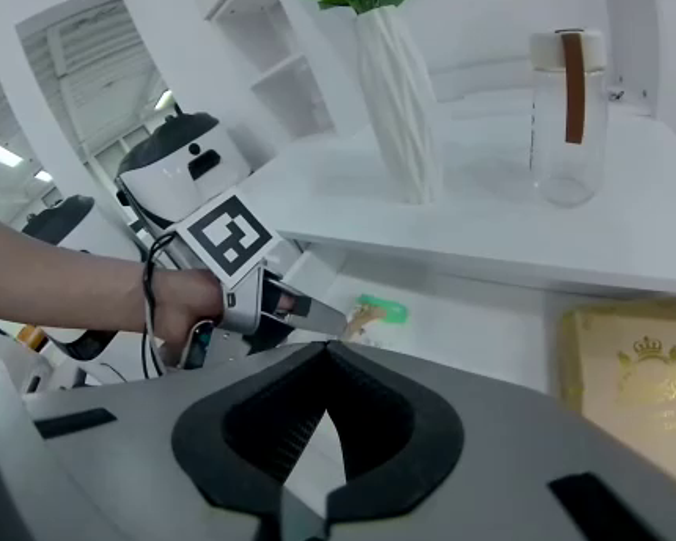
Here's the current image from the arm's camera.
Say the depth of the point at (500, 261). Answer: 180 mm
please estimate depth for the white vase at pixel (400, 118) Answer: 189 mm
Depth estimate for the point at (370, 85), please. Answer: 178 mm
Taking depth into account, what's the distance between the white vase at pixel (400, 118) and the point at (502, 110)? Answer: 365 mm
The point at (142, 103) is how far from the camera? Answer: 2899 mm
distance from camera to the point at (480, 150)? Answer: 297 mm
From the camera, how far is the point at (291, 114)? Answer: 710 mm
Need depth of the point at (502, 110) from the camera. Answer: 354 mm
